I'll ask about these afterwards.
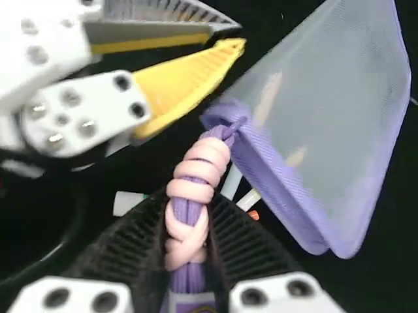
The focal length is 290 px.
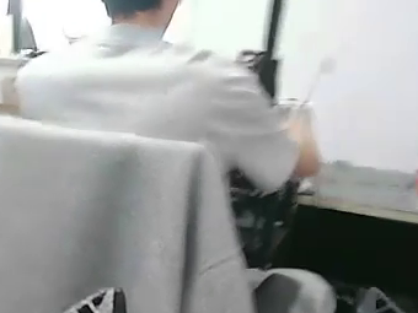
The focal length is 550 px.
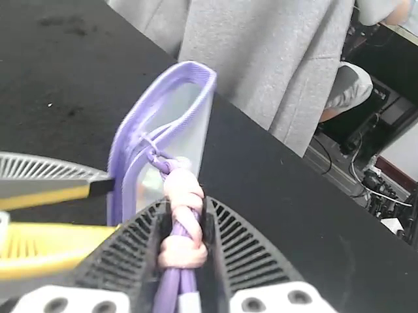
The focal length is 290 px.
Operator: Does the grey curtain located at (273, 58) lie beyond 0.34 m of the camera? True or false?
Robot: True.
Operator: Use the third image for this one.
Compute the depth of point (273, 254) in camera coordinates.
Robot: Estimated at 0.093 m.
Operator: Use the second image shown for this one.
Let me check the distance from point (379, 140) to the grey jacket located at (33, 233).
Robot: I'd say 1.350 m.
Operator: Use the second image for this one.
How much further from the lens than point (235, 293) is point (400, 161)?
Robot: Estimated 1.138 m.
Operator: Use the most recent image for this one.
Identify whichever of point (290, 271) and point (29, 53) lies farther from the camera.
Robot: It's point (29, 53).
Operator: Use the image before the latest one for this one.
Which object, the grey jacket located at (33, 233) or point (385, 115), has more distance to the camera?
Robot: Point (385, 115) sits farther back.
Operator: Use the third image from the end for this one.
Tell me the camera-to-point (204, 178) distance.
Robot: Somewhere near 0.110 m.
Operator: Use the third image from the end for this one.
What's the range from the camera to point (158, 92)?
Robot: 0.105 m from the camera.
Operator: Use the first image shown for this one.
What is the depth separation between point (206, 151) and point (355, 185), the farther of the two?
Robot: 0.149 m more distance.
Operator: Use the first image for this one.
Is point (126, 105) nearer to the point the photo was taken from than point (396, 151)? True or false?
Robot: True.
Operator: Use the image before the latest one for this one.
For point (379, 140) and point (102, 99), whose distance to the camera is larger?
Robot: Looks like point (379, 140).
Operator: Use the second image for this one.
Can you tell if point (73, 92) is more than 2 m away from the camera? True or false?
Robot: False.
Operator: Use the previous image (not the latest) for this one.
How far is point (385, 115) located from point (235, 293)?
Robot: Around 1.276 m, point to point.
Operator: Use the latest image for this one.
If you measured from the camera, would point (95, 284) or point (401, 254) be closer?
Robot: Point (95, 284) is in front.
